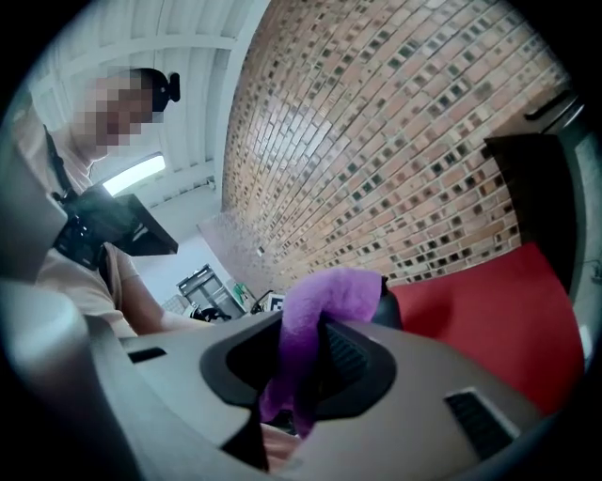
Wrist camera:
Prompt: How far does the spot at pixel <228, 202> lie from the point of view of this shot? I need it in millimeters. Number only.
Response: 1931

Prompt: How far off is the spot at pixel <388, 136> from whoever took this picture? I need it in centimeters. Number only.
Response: 47

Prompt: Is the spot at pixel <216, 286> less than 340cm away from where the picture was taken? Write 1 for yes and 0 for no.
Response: 0

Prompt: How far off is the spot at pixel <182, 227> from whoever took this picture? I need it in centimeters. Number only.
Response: 195

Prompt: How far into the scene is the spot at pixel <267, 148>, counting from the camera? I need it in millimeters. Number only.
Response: 935

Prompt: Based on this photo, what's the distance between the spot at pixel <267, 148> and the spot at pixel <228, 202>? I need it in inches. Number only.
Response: 51

